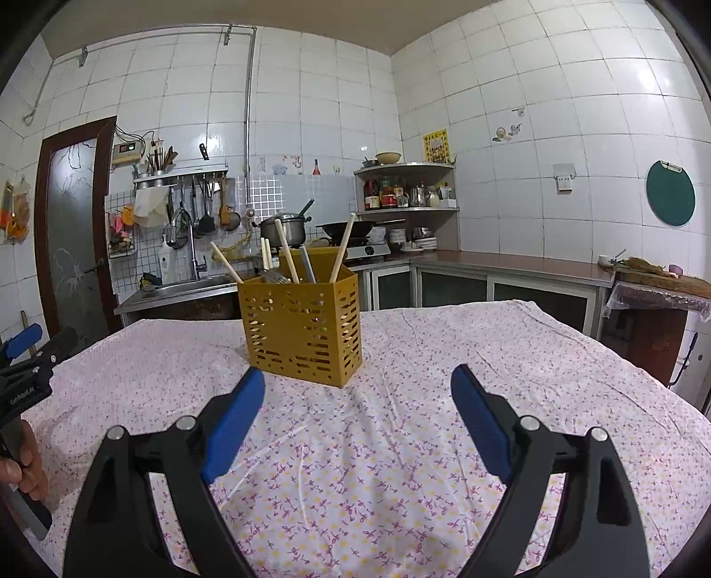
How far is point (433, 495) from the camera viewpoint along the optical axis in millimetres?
157

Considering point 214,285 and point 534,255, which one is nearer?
point 214,285

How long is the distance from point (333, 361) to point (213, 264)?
1.421m

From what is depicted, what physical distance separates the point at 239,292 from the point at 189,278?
4.325 ft

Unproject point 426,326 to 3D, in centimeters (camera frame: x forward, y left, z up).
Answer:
(49.9, -13.2, -6.5)

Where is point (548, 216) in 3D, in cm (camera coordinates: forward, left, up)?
(130.6, -115.6, 45.3)

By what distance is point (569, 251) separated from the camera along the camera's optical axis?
4.030 feet

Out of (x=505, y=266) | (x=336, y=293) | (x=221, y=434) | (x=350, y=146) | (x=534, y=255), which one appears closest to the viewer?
(x=221, y=434)

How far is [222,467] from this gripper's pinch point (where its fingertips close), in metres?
0.079

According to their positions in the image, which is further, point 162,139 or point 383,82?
point 383,82

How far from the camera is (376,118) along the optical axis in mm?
2007

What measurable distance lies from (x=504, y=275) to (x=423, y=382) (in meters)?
0.968

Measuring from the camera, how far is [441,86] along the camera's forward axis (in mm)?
1667

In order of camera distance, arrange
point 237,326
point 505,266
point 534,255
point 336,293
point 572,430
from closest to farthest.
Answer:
point 572,430, point 336,293, point 237,326, point 505,266, point 534,255

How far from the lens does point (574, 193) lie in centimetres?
111.5

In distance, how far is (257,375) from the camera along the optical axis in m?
0.110

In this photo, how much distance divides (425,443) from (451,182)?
200.9 cm

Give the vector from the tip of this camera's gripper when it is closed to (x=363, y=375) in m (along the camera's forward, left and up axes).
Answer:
(0.224, -0.009, -0.074)

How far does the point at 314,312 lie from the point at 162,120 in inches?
71.44

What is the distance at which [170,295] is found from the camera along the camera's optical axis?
0.957 meters

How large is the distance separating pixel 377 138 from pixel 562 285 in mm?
1854

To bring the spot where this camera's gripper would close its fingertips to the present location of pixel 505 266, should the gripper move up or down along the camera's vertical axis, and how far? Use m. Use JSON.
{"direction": "up", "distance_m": 0.151}

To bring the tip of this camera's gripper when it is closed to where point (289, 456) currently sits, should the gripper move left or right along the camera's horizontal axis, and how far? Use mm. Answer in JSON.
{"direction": "left", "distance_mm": 61}

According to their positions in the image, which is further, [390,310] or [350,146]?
[350,146]

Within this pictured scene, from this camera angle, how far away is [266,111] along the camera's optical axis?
1.519 m

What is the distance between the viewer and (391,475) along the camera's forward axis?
0.184 m

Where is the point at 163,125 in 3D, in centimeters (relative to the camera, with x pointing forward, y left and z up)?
(115.7, 121.4, 104.6)
